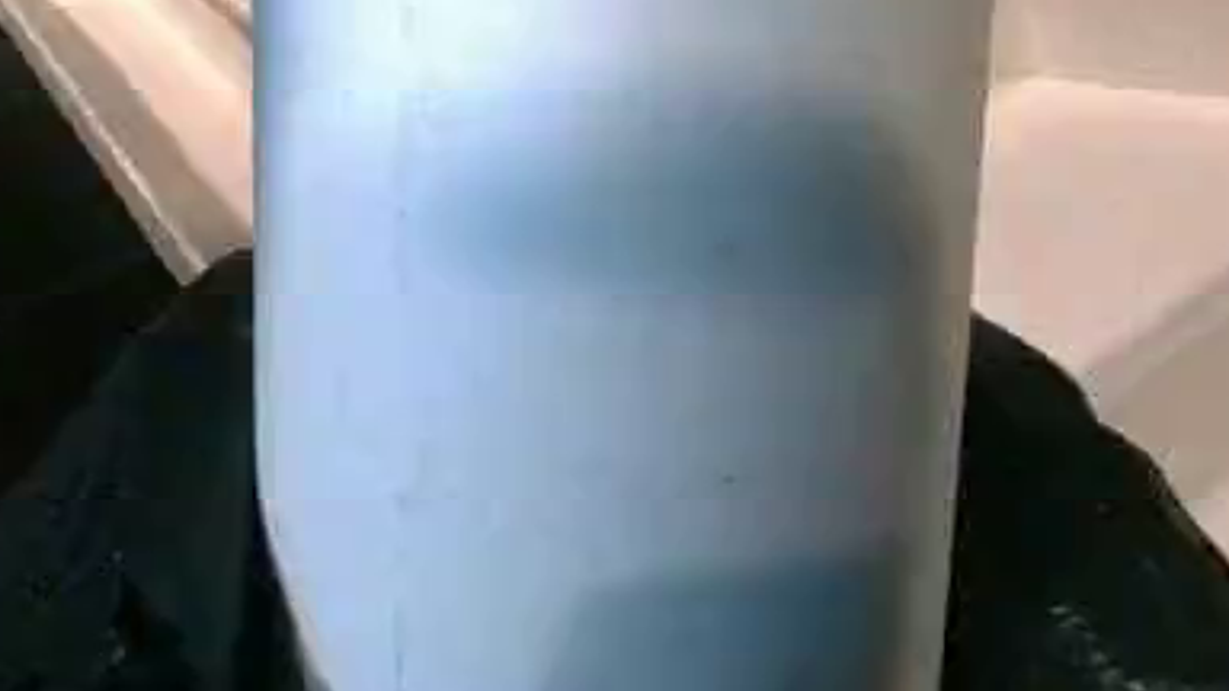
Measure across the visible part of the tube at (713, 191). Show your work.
Physical span ≈ 3.9 cm
Edge pixels: (260, 191), (974, 191)
Span in the image = 974 − 260 = 714 px
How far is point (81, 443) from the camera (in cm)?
7.2
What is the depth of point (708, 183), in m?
0.061
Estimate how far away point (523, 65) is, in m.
0.061
